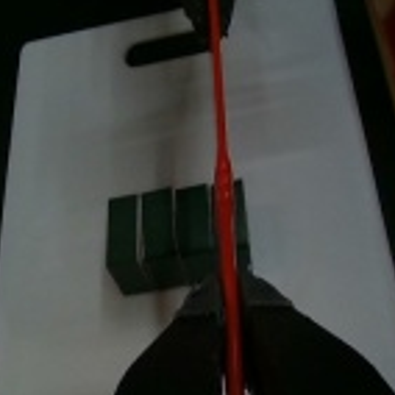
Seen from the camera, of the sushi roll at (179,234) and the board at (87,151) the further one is the board.
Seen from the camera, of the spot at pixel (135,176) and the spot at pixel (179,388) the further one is the spot at pixel (135,176).
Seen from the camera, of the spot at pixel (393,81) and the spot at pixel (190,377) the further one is the spot at pixel (393,81).
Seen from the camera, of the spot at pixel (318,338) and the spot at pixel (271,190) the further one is the spot at pixel (271,190).
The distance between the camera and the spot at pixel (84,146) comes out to 370 mm.
